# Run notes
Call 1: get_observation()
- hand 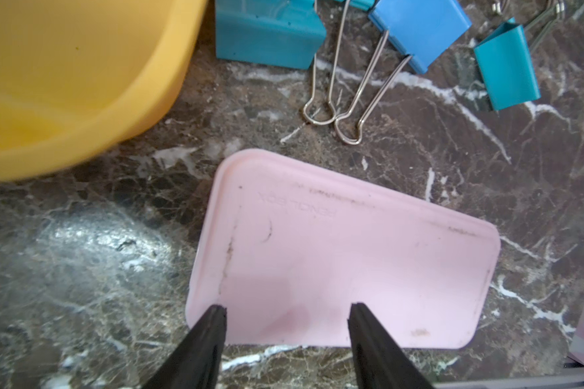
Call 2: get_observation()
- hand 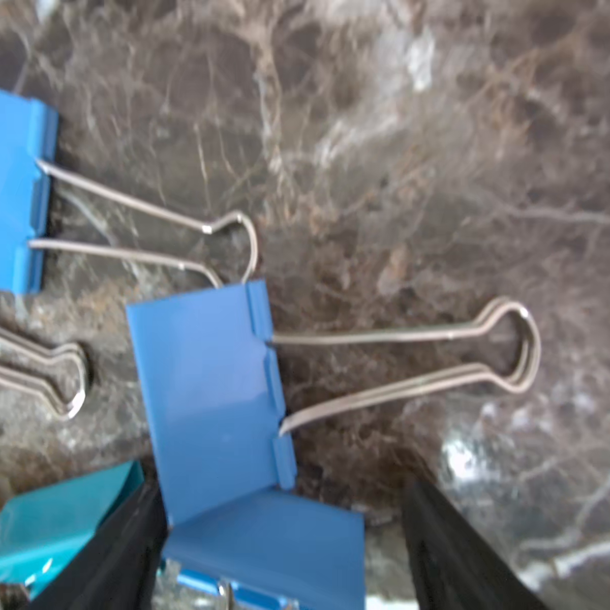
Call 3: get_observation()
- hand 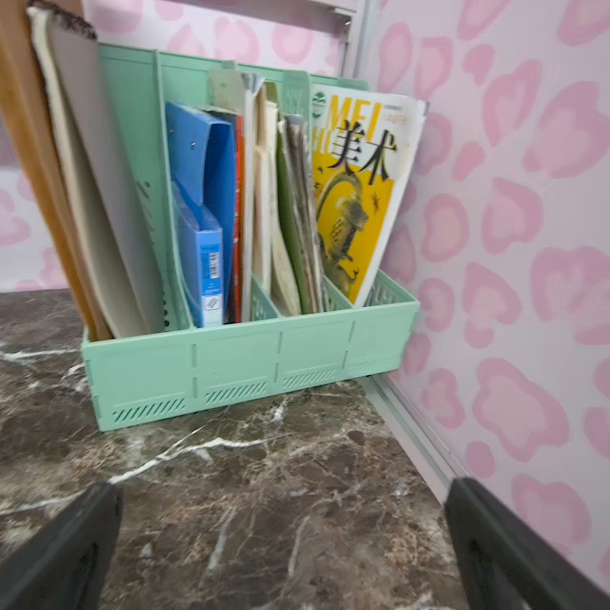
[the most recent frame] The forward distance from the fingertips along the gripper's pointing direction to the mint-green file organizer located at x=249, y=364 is 204mm.
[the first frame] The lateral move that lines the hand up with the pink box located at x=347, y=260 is 33mm to the right.
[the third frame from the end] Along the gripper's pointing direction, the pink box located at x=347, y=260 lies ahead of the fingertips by 29mm.
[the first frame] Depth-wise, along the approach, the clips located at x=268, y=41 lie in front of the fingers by 61mm.
